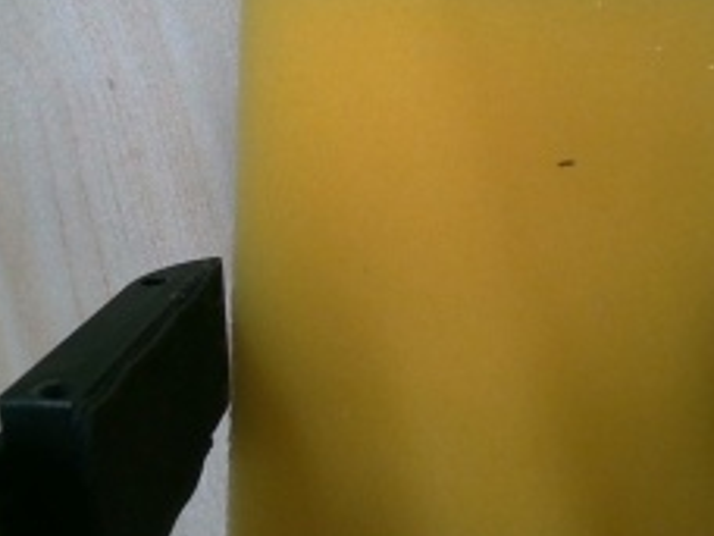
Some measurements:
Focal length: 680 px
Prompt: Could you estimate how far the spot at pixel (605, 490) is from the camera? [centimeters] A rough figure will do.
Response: 7 centimeters

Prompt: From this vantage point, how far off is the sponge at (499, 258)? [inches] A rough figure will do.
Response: 3 inches

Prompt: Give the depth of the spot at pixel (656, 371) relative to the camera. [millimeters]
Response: 73 millimeters

